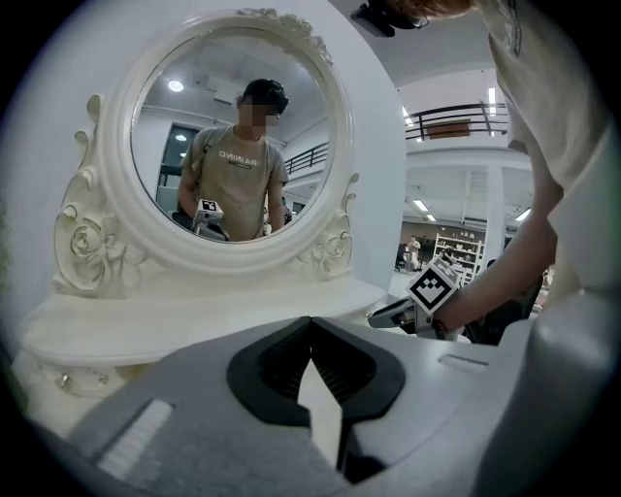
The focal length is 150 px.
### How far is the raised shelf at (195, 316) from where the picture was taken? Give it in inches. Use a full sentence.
From the look of it, the raised shelf at (195, 316) is 7 inches from the camera.

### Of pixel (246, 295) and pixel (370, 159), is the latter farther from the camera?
yes

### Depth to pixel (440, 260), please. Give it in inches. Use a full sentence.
Pixel (440, 260) lies at roughly 9 inches from the camera.

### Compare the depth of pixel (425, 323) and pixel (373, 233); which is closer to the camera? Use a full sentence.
Looking at pixel (425, 323) and pixel (373, 233), what sits nearer the lens is pixel (425, 323).

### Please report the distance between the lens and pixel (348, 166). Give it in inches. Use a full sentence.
The camera's distance to pixel (348, 166) comes out to 15 inches.

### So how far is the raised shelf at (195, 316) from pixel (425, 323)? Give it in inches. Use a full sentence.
The direct distance between the raised shelf at (195, 316) and pixel (425, 323) works out to 15 inches.

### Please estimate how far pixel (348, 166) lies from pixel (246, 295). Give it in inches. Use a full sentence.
A string stretched from pixel (348, 166) to pixel (246, 295) would measure 16 inches.

